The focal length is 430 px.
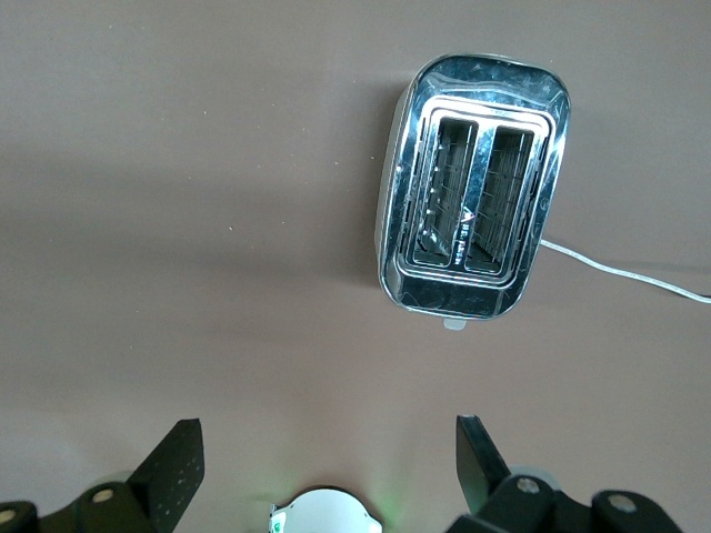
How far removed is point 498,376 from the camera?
26.06 inches

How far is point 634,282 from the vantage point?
2.031 ft

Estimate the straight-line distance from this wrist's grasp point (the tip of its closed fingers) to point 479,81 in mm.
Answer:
329

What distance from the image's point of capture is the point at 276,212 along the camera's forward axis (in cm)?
59.0

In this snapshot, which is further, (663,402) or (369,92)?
(663,402)

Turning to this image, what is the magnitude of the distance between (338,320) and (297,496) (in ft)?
1.094

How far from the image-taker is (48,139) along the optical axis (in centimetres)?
56.1

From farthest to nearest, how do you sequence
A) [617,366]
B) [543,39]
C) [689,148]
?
[617,366]
[689,148]
[543,39]

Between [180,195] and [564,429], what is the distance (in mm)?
685

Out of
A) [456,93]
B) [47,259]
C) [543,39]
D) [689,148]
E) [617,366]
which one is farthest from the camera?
[617,366]

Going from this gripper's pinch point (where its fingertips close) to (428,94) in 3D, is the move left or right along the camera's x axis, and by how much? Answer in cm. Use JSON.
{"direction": "right", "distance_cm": 7.3}

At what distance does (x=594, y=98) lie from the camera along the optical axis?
0.551 meters

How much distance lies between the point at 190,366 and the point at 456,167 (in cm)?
49.2

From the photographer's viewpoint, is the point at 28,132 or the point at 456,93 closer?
the point at 456,93

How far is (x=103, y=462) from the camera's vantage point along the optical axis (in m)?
0.707

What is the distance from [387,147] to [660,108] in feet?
1.189

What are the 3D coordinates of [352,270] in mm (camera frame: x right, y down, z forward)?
(-8, 3, 614)

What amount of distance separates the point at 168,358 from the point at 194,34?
45.3 cm

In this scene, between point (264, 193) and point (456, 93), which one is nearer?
point (456, 93)

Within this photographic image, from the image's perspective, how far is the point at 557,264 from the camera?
0.612m

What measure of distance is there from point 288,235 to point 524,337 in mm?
380

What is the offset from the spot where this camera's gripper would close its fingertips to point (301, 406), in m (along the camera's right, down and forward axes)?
(-0.078, 0.159, 0.513)

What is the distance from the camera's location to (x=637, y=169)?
22.66 inches

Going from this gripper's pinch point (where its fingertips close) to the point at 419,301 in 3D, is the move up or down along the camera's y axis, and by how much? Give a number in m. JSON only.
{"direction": "up", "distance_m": 0.026}

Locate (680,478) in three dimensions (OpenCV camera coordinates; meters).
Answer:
(0.538, 0.350, 0.712)

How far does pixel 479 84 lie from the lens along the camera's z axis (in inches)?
14.78

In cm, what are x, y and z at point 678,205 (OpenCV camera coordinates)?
(44.3, -8.6, 58.9)
